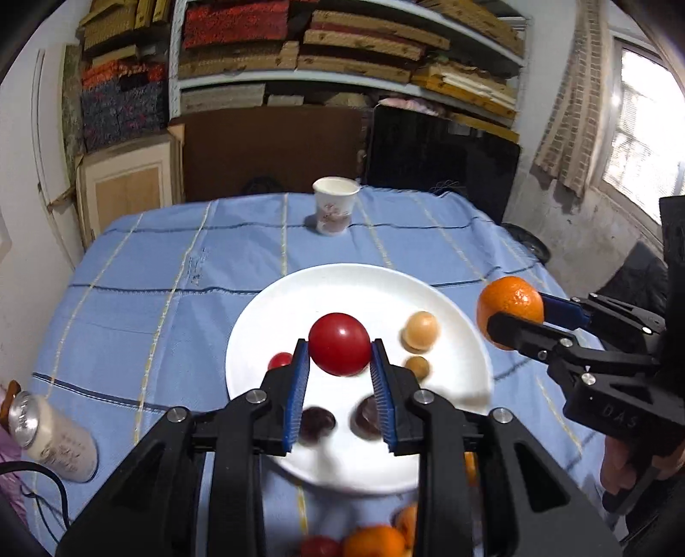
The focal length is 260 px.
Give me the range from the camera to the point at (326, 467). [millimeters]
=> Approximately 164 mm
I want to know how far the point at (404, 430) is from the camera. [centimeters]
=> Approximately 6.5 cm
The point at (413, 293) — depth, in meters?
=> Approximately 0.314 m
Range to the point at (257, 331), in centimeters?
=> Approximately 24.8 cm
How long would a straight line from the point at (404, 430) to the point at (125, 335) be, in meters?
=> Approximately 0.325 m
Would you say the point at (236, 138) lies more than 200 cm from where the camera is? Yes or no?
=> No
